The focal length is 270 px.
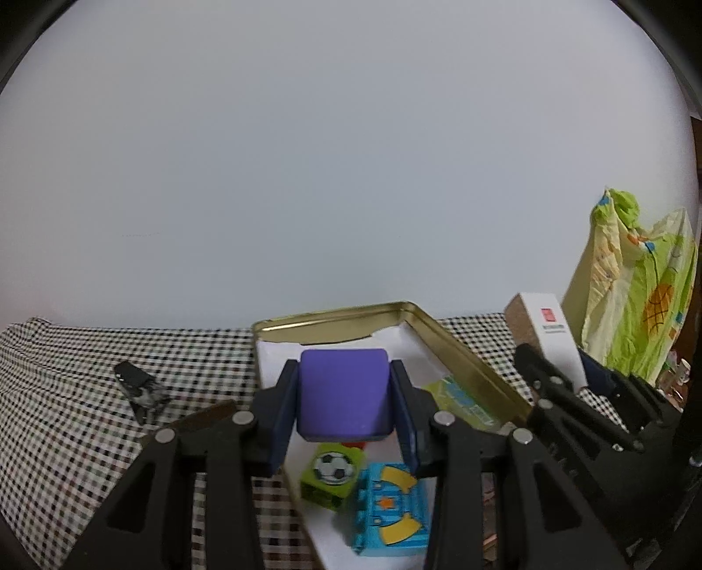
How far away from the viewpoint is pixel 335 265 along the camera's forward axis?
0.33 m

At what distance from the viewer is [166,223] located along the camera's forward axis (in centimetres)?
26.8

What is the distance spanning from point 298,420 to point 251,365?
0.652 ft

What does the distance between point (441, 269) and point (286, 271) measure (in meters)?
0.21

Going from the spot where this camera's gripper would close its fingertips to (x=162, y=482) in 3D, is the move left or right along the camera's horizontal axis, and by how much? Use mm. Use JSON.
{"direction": "left", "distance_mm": 44}

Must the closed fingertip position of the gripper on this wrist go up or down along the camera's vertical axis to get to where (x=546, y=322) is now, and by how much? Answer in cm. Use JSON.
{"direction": "up", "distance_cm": 2.0}

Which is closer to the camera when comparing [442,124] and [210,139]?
[210,139]

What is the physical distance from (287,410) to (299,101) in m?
0.29

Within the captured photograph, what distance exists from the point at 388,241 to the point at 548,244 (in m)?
0.32

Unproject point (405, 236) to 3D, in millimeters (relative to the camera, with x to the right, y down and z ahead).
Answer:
(79, -80, 327)

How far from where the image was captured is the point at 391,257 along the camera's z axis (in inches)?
13.28

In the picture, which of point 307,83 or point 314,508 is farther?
point 307,83

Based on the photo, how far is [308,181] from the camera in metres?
0.28

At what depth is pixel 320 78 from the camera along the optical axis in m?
0.22

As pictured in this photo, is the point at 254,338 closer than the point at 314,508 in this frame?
No

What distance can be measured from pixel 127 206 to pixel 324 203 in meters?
0.26

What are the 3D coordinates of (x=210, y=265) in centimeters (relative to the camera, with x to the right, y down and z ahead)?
(-16.3, -4.2, 30.2)

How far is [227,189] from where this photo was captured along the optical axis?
267 mm

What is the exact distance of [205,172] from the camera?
0.25 metres

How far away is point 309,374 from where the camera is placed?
4.13 inches

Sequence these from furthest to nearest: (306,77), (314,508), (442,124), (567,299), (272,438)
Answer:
(567,299) > (442,124) > (306,77) > (314,508) > (272,438)

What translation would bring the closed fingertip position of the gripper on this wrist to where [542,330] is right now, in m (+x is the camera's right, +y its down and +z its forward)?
(0.125, -0.015, 0.003)

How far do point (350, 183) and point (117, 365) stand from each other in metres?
0.32

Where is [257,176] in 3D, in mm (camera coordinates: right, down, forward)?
(-94, -137, 266)

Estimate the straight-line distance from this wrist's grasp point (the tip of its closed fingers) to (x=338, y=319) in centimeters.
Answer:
17.1

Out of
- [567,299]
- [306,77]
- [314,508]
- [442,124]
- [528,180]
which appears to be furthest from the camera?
[567,299]

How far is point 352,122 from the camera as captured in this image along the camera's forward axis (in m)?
0.25
